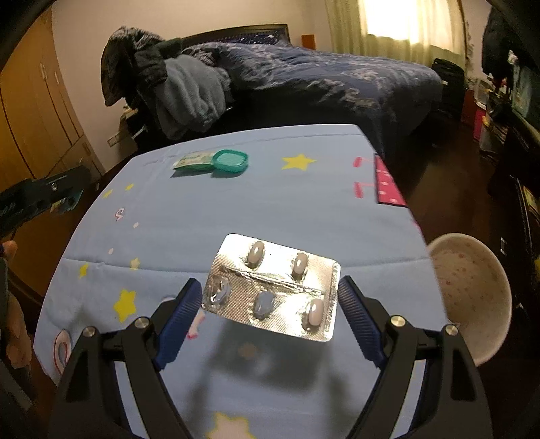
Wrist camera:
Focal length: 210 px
depth from camera for the spot at x=169, y=151
413 mm

What distance is the spot at x=364, y=85 from the camera at?
455 mm

How far is it from the spot at x=364, y=85 over to the spot at x=247, y=361?
664 mm

Which of the silver blister pack at pixel x=273, y=287 and the spot at x=328, y=128 is at the front, depth-wise?
the silver blister pack at pixel x=273, y=287

For the spot at x=343, y=85 and the spot at x=292, y=223, which is farther from the camera?
the spot at x=343, y=85

